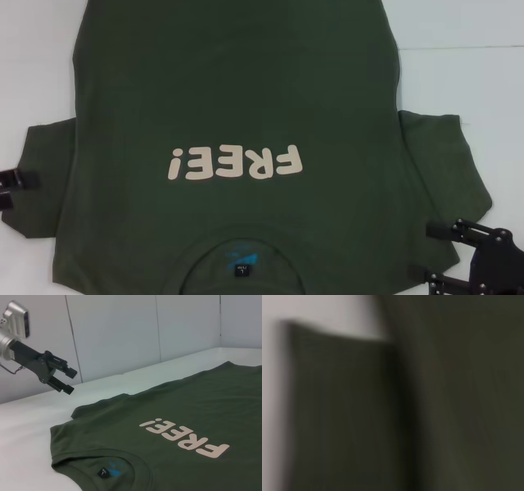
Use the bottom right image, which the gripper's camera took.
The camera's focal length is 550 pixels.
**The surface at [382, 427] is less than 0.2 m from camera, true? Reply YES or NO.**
NO.

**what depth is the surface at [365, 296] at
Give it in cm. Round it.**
The distance from the camera to the surface at [365, 296] is 33 cm.

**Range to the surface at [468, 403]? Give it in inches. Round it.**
Along the camera's viewing axis, the surface at [468, 403] is 13 in out.

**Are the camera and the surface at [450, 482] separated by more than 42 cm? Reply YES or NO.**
NO.

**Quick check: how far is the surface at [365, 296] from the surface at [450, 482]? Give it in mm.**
The distance from the surface at [365, 296] to the surface at [450, 482] is 122 mm.

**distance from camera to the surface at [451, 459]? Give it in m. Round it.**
Measured from the camera, the surface at [451, 459] is 0.30 m away.

